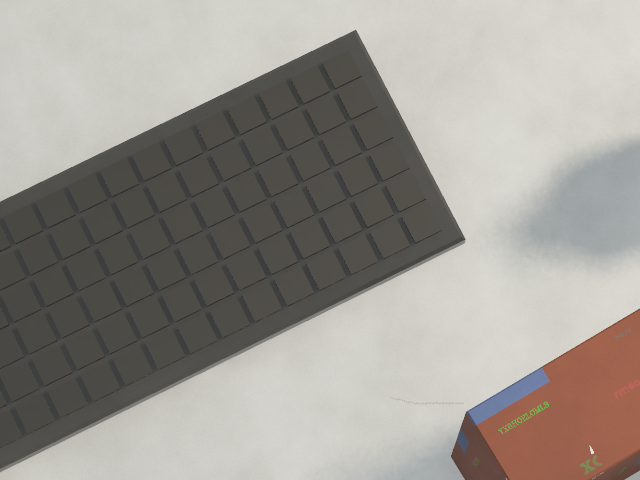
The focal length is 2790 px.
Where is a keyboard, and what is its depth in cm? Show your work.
Pixel: (206, 242)
Endpoints: (127, 141), (233, 356)
Apparent size = √((233 - 127)² + (356 - 141)²) = 240 px
Real size ≈ 13.0 cm
Distance = focal length × real size / apparent size = 2790 × 13.0 / 240 = 151.1 cm
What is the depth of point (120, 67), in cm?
151.9
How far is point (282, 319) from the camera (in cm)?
147.5
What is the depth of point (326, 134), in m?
1.50
